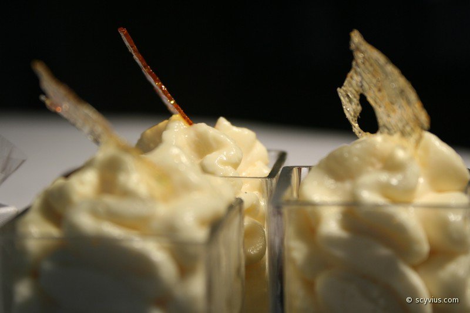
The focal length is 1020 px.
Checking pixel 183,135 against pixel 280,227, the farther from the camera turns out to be pixel 183,135.
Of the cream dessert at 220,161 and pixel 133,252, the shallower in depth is pixel 133,252.
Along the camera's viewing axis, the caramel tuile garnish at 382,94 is 10.9 inches out.
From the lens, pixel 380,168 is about 10.1 inches away.
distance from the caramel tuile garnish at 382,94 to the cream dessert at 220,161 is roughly 1.9 inches
